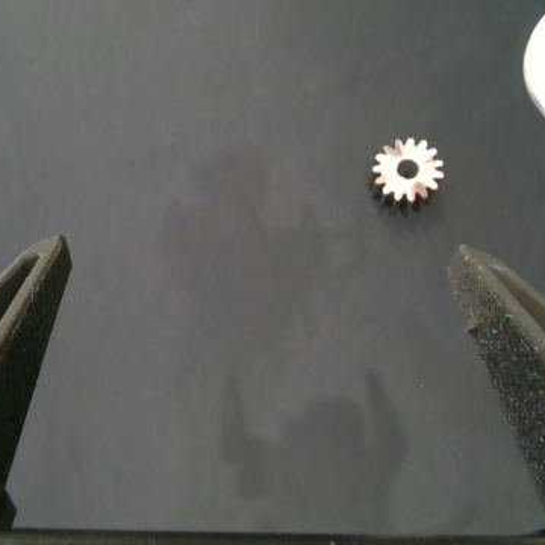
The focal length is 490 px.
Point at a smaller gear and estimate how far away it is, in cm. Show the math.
Position in the image: (409, 165)
Edges: (373, 170), (439, 170)
Size in pixels = 439 - 373 = 66 px
Actual size ≈ 4.8 cm
Distance = focal length · actual size / size in pixels = 490 · 4.8 / 66 = 35.6 cm
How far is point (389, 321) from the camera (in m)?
0.374
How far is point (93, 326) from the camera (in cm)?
41.7
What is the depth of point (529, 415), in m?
0.093
